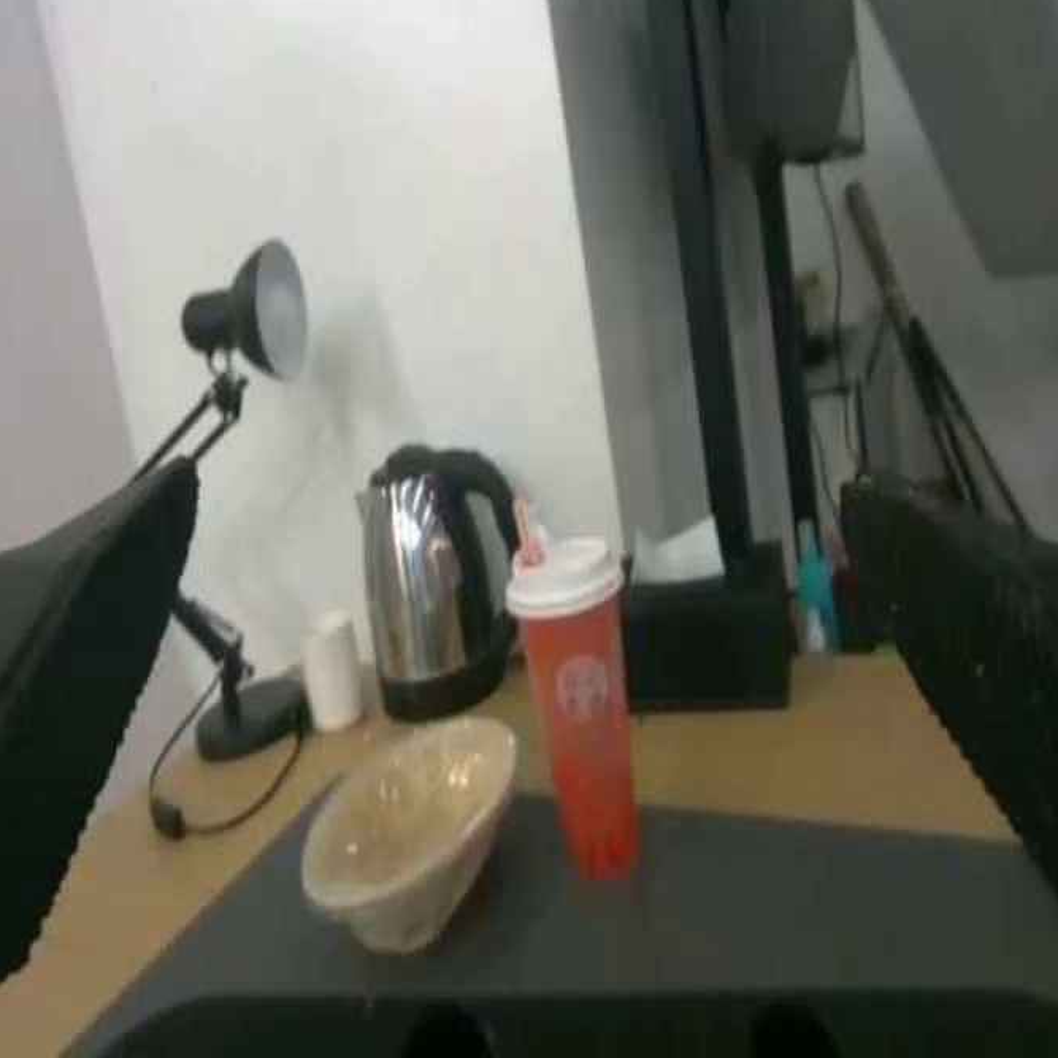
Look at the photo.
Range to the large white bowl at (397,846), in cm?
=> 64.3
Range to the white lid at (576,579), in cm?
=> 55.8
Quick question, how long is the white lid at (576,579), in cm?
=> 8.2
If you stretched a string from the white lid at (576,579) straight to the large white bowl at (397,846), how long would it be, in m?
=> 0.238
